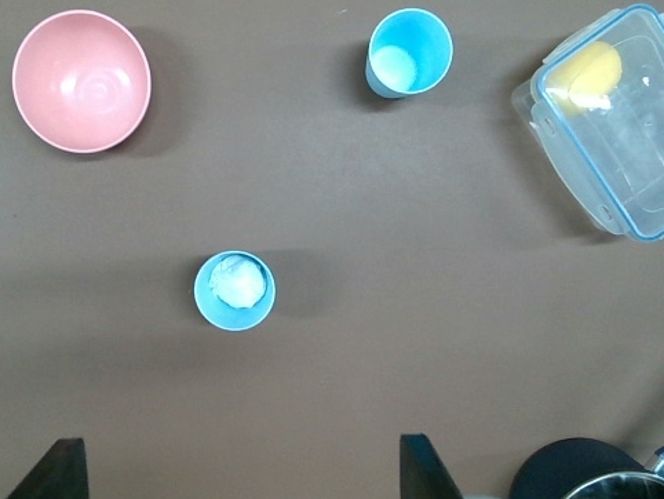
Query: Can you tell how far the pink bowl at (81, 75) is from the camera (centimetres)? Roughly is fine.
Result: 55 centimetres
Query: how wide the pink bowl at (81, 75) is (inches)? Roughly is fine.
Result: 5 inches
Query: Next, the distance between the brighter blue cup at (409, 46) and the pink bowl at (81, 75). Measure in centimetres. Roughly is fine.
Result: 34 centimetres
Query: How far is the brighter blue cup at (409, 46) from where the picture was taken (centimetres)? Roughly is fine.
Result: 55 centimetres
